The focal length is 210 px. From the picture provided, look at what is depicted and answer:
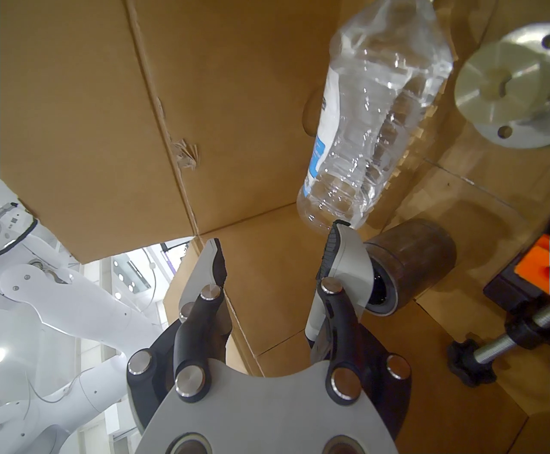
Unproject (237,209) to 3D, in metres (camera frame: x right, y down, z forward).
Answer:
(-0.038, -0.029, 0.265)

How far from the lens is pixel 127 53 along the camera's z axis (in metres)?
0.15

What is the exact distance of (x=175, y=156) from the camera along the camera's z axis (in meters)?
0.20

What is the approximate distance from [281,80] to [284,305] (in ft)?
0.70

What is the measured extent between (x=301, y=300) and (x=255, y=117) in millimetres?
185

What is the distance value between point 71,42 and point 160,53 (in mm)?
63

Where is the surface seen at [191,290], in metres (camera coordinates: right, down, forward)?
(-0.033, 0.025, 0.093)

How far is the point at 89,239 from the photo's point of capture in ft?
0.76

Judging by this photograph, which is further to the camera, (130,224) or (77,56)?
(130,224)

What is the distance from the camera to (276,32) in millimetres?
170

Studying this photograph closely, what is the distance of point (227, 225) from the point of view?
267 mm

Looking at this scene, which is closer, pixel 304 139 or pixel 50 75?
pixel 50 75

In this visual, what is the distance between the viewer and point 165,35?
14.4 cm

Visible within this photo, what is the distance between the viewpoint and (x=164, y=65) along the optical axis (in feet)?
0.51

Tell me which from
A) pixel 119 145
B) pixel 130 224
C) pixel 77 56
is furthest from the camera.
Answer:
pixel 130 224

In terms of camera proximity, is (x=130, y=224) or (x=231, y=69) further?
(x=130, y=224)

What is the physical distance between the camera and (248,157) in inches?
9.11

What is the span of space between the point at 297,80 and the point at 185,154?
13.7 cm

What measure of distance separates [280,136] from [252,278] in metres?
0.16

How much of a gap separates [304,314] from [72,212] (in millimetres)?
250

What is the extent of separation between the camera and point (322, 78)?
20.9 cm

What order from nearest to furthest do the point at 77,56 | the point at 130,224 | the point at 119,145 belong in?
1. the point at 77,56
2. the point at 119,145
3. the point at 130,224

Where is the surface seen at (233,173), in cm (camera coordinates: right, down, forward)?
(-3.9, -6.7, 23.5)
